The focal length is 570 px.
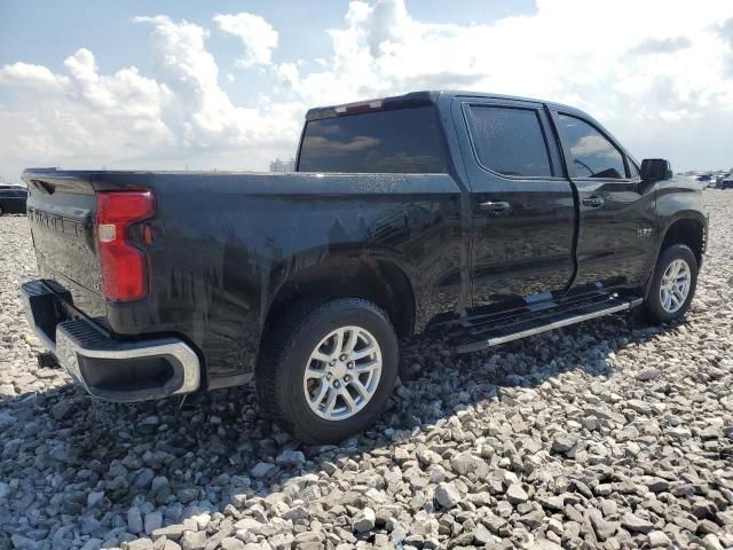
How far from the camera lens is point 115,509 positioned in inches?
103

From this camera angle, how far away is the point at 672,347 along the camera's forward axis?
4.77 m

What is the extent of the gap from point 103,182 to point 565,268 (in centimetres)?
323

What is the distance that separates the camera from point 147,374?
2584mm

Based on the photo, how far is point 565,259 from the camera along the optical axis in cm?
427

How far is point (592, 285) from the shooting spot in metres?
4.73

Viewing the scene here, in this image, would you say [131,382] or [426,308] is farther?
[426,308]

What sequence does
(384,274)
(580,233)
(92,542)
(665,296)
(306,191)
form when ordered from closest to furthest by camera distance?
(92,542) → (306,191) → (384,274) → (580,233) → (665,296)

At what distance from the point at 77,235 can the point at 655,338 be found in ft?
15.2

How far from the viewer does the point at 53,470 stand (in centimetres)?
293

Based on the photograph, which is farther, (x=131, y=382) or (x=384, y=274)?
(x=384, y=274)

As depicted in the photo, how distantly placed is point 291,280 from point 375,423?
3.57 ft

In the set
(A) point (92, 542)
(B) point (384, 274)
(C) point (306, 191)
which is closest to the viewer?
(A) point (92, 542)

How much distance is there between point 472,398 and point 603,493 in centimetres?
117

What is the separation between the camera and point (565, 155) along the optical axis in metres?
4.34

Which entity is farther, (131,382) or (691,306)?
(691,306)

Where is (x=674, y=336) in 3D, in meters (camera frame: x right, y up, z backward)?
(2.75, -0.55, -5.10)

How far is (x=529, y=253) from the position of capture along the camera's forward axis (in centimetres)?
396

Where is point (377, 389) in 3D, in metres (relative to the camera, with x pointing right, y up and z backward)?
(0.06, -0.65, -3.26)

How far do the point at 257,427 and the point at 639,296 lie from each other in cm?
371

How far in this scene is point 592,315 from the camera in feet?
14.5

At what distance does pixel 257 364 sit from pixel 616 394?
94.5 inches

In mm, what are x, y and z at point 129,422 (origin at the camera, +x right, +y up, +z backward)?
(-1413, -879, -3406)
